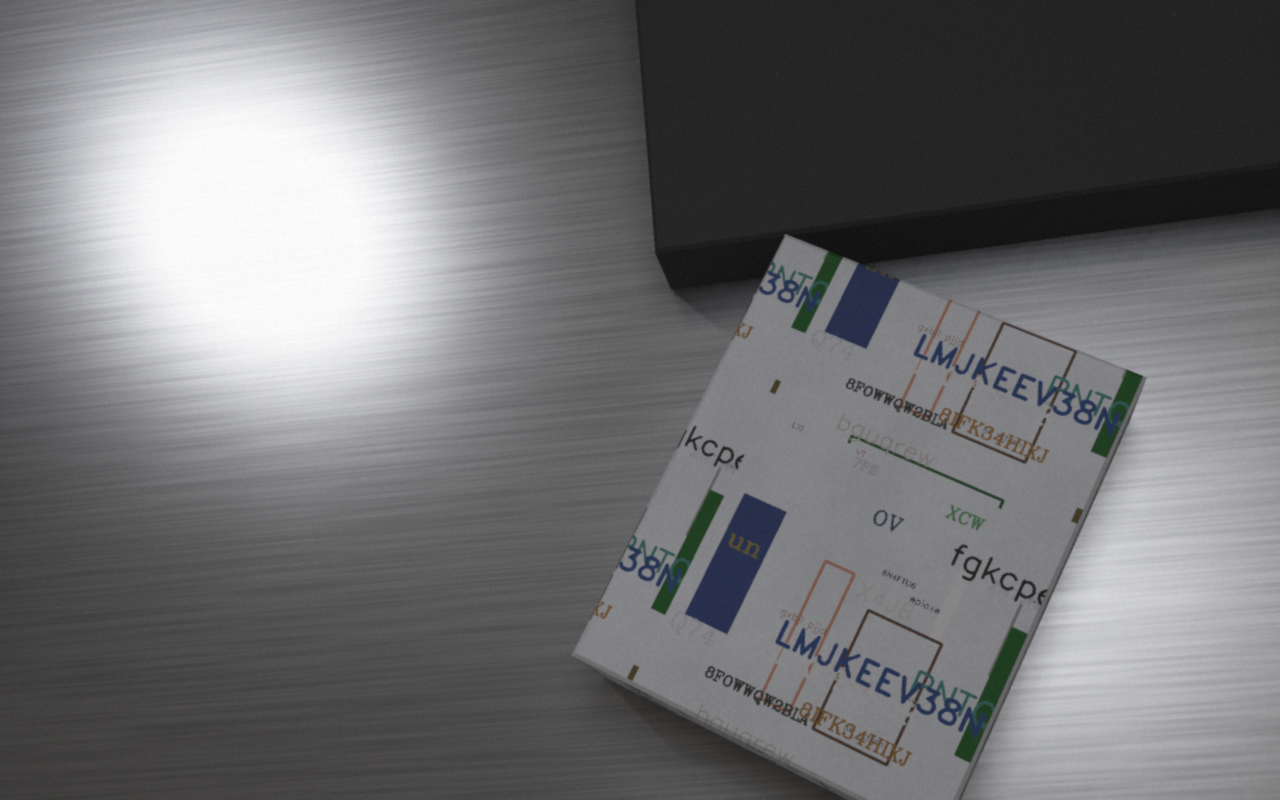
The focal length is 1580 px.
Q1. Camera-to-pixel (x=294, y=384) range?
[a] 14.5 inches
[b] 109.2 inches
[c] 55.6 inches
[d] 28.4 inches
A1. a

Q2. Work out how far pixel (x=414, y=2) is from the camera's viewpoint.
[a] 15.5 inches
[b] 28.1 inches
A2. a

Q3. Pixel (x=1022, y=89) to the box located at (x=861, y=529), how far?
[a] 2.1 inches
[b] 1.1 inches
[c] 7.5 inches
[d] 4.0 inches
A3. d

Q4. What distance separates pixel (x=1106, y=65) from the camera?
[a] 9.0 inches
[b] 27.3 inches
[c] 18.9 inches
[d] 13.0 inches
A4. d

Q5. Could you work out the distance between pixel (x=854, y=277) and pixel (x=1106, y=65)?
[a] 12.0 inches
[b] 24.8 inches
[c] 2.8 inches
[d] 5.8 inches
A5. c

